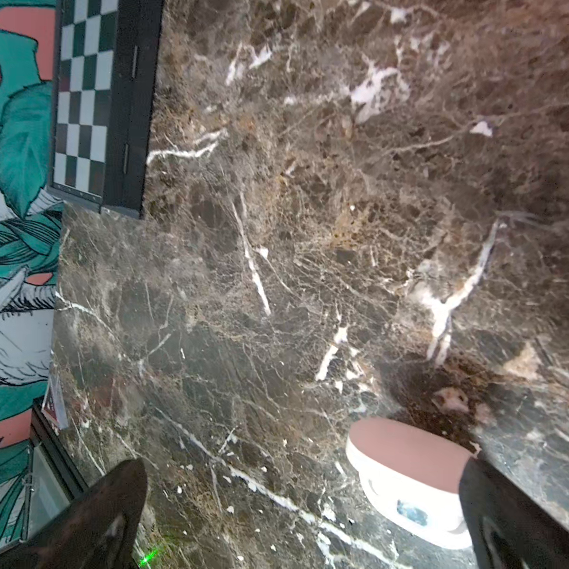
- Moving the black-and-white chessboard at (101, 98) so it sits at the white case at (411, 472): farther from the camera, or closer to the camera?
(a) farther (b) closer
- (b) closer
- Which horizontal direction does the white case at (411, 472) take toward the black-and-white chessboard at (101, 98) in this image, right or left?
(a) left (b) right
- (a) left
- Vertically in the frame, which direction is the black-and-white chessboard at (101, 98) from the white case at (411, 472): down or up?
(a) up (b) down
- (a) up
